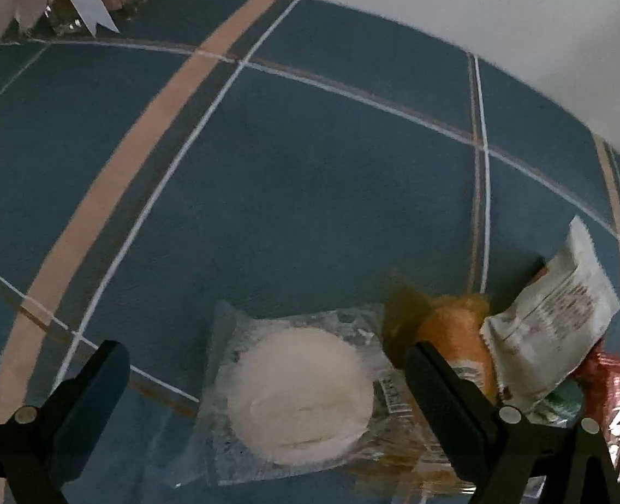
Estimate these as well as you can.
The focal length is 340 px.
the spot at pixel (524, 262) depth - 7.8 inches
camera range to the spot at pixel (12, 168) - 6.5 inches
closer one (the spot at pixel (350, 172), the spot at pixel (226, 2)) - the spot at pixel (350, 172)
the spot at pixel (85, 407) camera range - 2.6 inches
